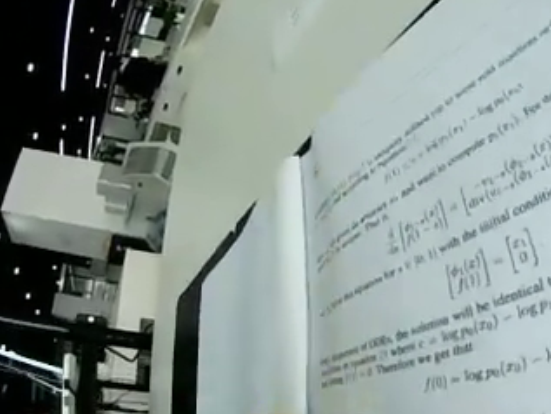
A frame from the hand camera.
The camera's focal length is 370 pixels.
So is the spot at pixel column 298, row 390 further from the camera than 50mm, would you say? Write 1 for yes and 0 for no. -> 1
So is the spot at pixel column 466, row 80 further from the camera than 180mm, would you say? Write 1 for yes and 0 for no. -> 0
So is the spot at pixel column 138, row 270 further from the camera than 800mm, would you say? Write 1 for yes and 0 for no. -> 1
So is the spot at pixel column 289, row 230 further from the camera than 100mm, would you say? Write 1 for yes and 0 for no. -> 1
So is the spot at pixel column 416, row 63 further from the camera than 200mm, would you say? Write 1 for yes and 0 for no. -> 0
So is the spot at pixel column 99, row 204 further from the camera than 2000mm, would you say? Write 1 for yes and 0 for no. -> 1
